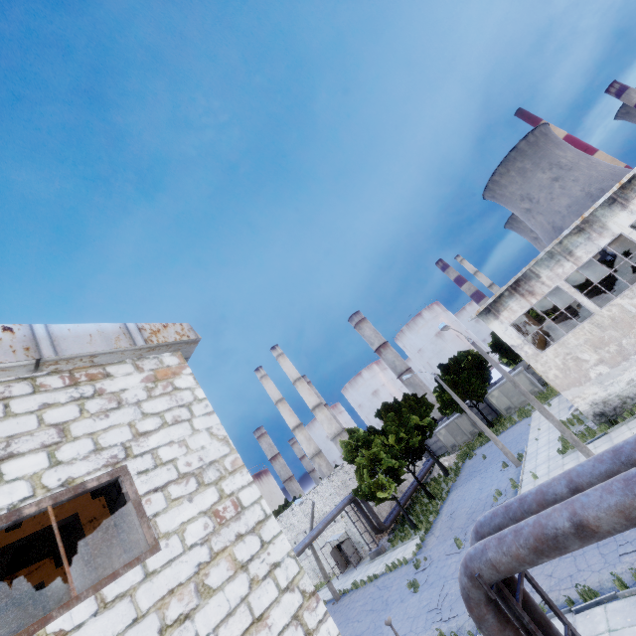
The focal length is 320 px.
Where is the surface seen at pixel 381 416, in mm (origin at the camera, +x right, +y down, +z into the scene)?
(7720, 12097, 38906)

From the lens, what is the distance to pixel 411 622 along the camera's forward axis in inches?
643

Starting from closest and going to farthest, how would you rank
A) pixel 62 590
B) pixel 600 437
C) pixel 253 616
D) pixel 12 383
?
pixel 253 616, pixel 12 383, pixel 62 590, pixel 600 437

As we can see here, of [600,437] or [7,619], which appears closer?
[7,619]

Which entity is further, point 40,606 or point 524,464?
point 524,464

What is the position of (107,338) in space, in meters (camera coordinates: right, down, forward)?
(-3.04, 0.29, 4.59)

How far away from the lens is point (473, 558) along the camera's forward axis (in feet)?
18.8

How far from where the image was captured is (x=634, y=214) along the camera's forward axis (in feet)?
58.9

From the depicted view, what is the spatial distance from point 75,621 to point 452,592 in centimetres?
1953

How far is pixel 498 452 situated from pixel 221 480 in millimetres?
33368

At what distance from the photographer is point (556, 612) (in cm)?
598

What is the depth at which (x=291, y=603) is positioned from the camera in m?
3.80

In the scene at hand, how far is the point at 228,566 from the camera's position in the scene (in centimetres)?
370

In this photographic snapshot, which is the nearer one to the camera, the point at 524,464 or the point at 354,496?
the point at 524,464

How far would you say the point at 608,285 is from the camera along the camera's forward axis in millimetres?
32312

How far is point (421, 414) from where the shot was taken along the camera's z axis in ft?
123

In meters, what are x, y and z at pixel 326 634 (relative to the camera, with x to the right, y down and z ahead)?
(0.10, 3.76, 3.78)

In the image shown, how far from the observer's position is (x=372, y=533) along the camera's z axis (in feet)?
105

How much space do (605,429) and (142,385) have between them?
2515 centimetres

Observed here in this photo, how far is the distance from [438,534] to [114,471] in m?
26.9

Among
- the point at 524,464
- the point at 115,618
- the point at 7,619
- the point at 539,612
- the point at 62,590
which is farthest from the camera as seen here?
the point at 524,464

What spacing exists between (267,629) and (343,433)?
55.5m

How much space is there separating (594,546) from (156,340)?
1710 centimetres
